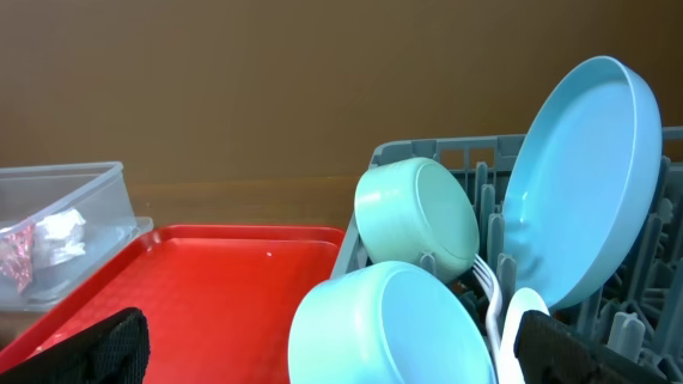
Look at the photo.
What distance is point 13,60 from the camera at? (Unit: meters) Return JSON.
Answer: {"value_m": 0.65}
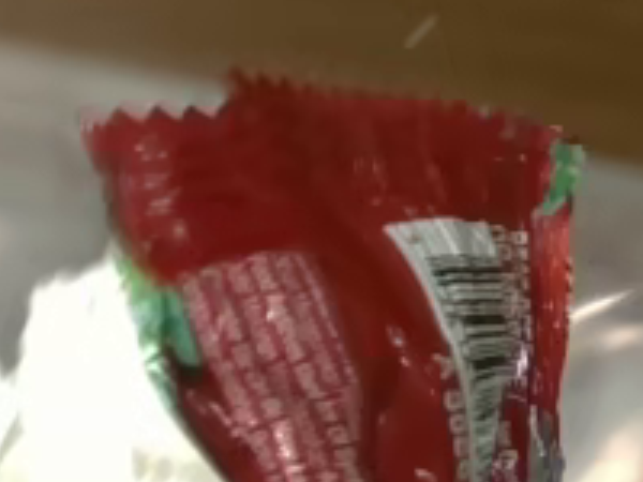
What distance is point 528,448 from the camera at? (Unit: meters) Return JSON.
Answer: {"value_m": 0.09}
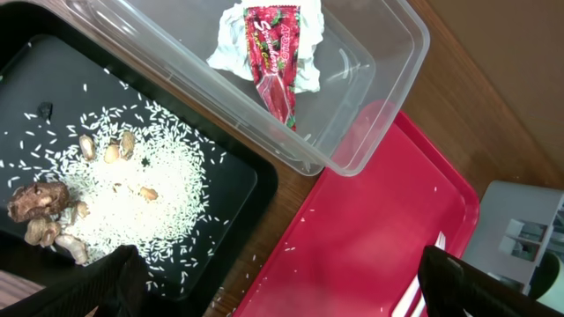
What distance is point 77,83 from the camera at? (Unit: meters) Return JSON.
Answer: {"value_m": 0.26}
